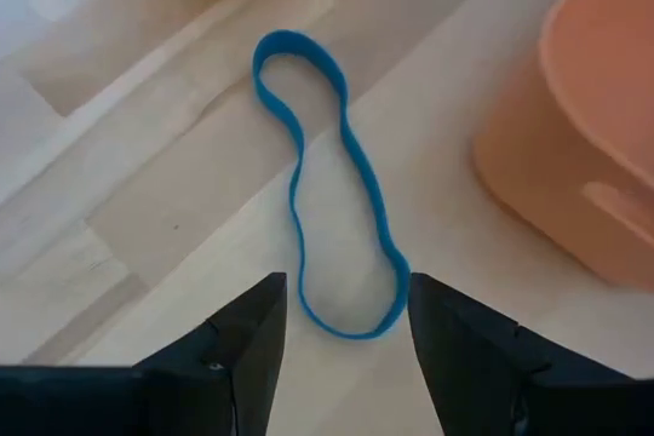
<question>Shift needed to aim at the red-orange basket near (600, 158), excluding any forward motion, in centimeters? Leave out the unit. Count right and up as positive.</question>
<answer>[8.3, 3.3]</answer>
<question>Along the approach direction, how far must the gripper still advance to reach the red-orange basket near (600, 158), in centimeters? Leave out the unit.</question>
<answer>2.4</answer>
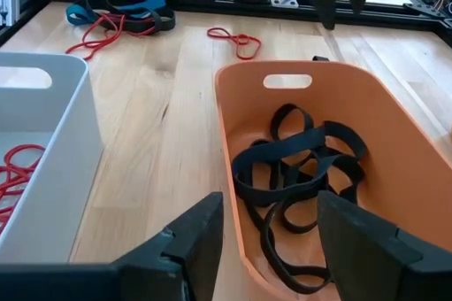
<question>Shift needed to aim at the white basket near (72, 133), excluding any forward motion, in centimeters? Leave out the unit. Use signs: + is right and up.</question>
<answer>[-12.1, 0.4]</answer>
<question>Along the approach direction, how far must the gripper still advance to reach the white basket near (72, 133), in centimeters? Leave out the unit.</question>
<answer>8.9</answer>
